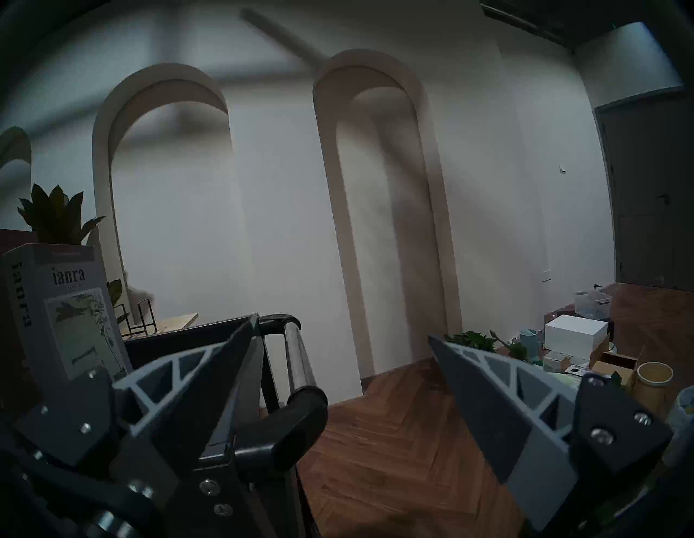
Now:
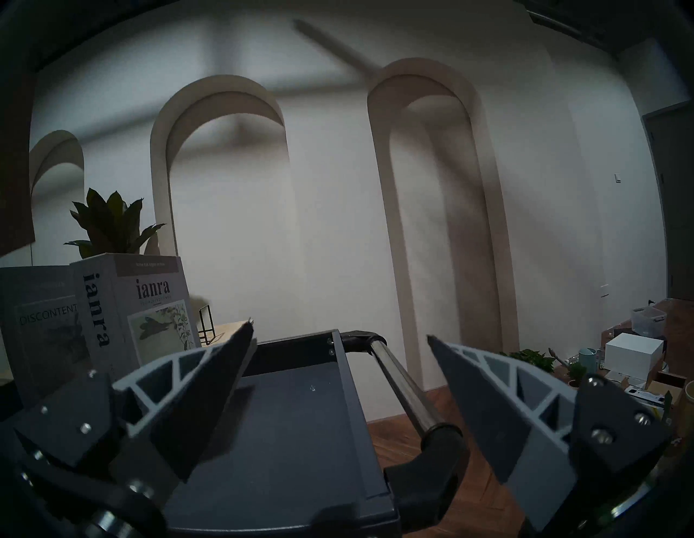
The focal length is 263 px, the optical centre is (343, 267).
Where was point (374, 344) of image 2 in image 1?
[287, 325]
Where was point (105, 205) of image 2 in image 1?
[47, 200]
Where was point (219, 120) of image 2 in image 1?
[163, 109]
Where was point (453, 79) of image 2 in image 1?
[400, 71]
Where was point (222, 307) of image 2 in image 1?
[166, 302]
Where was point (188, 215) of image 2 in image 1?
[130, 207]
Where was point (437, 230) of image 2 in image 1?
[384, 220]
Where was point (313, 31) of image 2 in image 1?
[261, 20]
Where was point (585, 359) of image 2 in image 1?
[526, 340]
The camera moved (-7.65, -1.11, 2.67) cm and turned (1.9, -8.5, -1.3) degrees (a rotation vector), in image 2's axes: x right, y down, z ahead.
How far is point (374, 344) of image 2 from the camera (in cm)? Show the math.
Same point in image 1: (287, 325)
Lens distortion: small
Without the rotation = (287, 325) rotated by (-1.9, 8.5, 1.3) degrees = (325, 332)
Shift in x = 325 - 374 = -49 px
Pixels from centre = 325 - 343 = -18 px
Depth = (focal length * move right - pixels from centre * move ahead) / shift = (263 * (-7.65) - (-18) * 2.67) / (-49) = (-2011.95 - (-48.06)) / (-49) = -1963.89 / (-49) = 40.1 cm
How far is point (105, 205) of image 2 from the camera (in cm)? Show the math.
Same point in image 1: (47, 200)
Lens distortion: too large to triangulate
Depth by eye: about 108.6 cm
